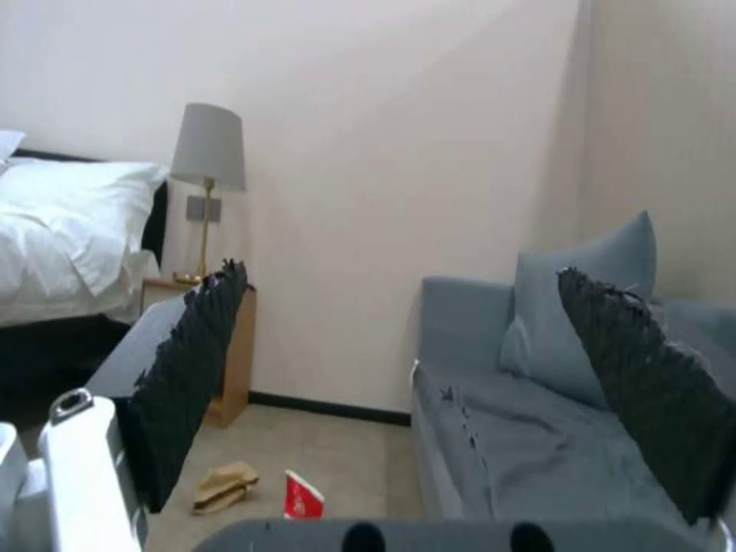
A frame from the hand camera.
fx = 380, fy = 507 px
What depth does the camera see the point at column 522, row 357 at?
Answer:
149 centimetres
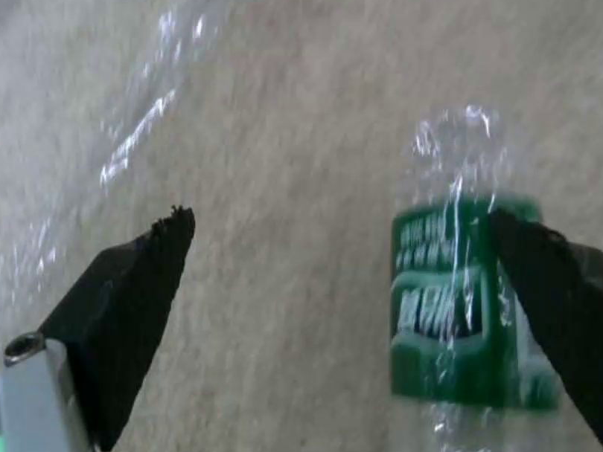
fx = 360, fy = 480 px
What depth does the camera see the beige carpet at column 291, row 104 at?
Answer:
24 centimetres
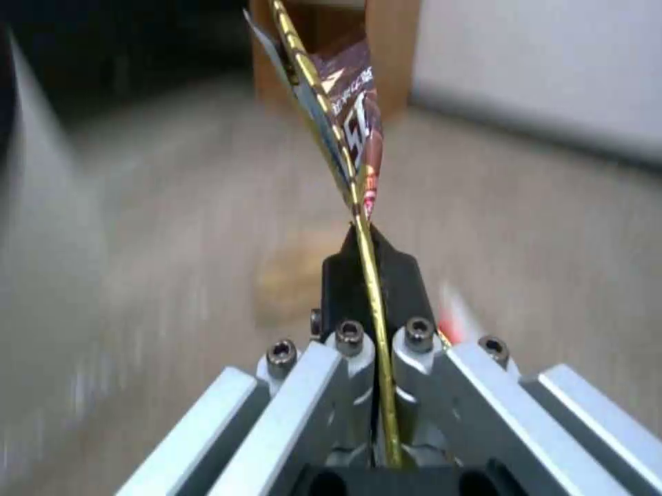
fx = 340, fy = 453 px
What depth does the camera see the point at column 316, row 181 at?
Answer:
83 centimetres
